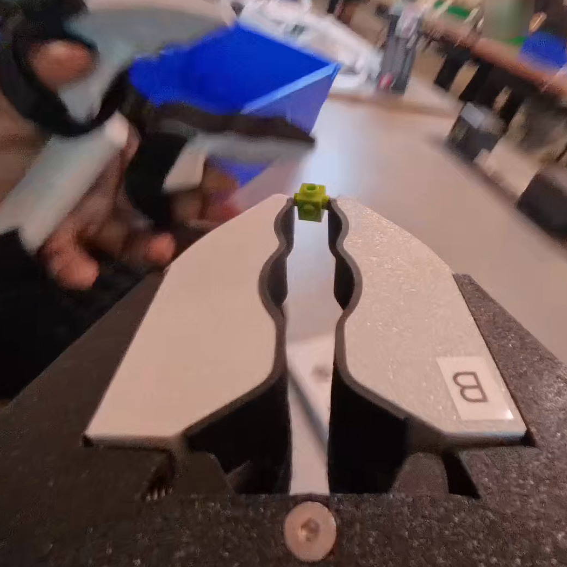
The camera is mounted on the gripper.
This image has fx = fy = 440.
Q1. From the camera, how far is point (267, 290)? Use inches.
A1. roughly 3.7 in

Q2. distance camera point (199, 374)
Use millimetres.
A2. roughly 76 mm

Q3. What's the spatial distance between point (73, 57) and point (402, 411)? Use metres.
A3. roughly 0.152 m

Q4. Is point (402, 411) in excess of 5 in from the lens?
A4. nope

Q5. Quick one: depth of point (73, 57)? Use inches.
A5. roughly 5.7 in

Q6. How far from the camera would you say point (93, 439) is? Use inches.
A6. roughly 2.7 in

